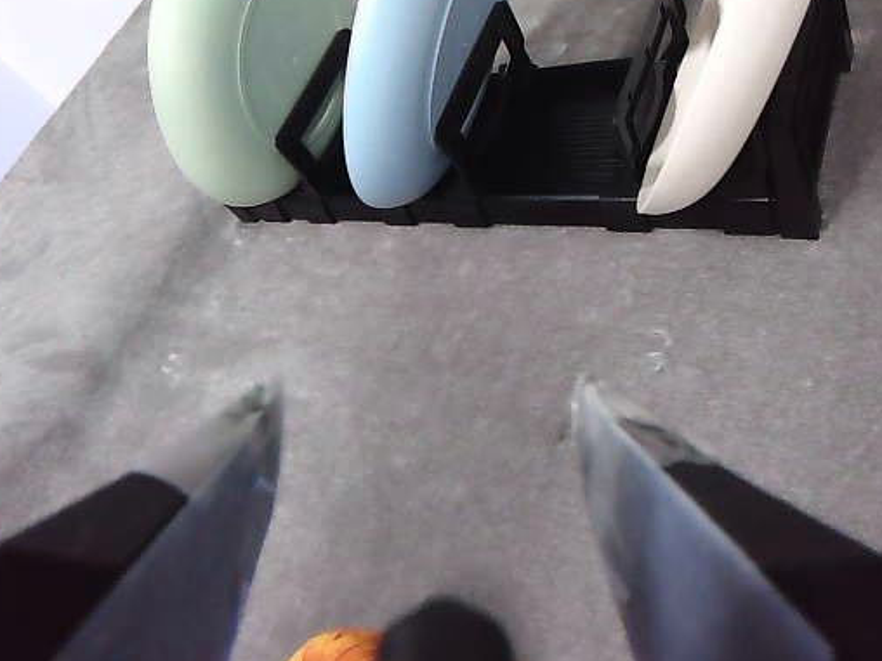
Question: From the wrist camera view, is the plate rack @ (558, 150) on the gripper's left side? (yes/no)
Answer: No

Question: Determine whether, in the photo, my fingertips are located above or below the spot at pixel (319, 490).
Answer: Above

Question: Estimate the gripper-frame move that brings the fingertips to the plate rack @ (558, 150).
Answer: 75 mm to the right, 40 mm down, 338 mm forward

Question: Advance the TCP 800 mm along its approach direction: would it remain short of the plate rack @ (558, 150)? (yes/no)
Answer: No

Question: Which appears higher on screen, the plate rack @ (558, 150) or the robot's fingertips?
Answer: The plate rack @ (558, 150)

